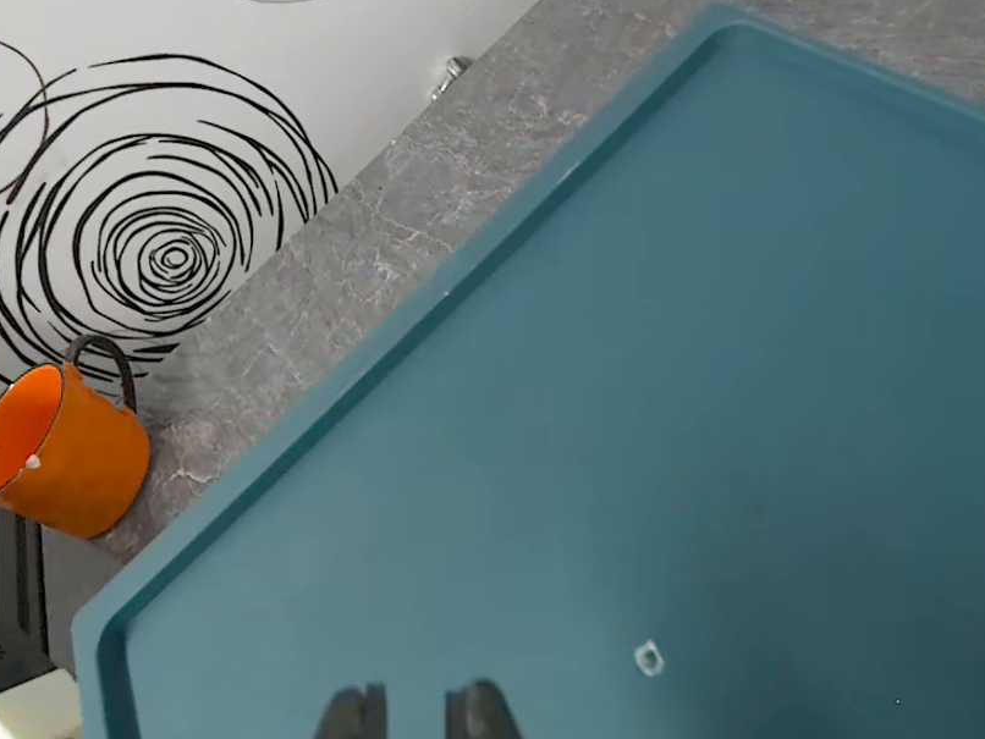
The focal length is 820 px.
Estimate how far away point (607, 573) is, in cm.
13.2
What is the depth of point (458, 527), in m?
0.151
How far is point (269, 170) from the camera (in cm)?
68.0
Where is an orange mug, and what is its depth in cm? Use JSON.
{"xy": [58, 465], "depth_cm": 52.0}
